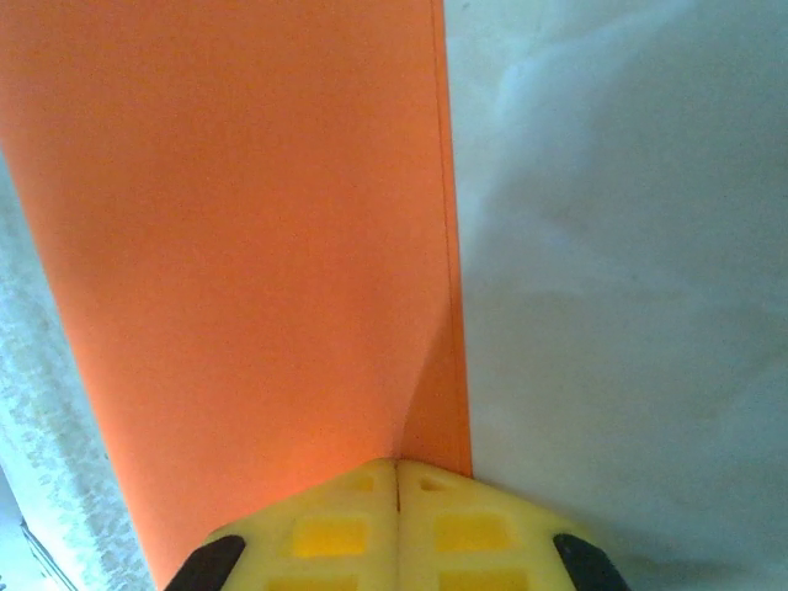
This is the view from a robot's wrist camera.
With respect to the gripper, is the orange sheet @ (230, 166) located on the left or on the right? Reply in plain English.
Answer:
To grasp the orange sheet @ (230, 166), the jaws have to slide left.
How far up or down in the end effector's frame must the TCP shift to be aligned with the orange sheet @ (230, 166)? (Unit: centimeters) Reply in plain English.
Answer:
The TCP, moving up or down in the end effector's frame to center on the orange sheet @ (230, 166), needs to go 5.5 centimeters up.
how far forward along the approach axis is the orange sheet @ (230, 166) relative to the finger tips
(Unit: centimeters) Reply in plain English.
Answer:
Ignoring sideways offset, the orange sheet @ (230, 166) is ahead of the fingertips along the approach axis by 2.7 centimeters.
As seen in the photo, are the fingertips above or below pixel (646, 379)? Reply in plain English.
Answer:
In the photo, the fingertips are below pixel (646, 379).
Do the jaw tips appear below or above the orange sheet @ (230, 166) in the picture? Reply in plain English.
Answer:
In the picture, the jaw tips are below the orange sheet @ (230, 166).
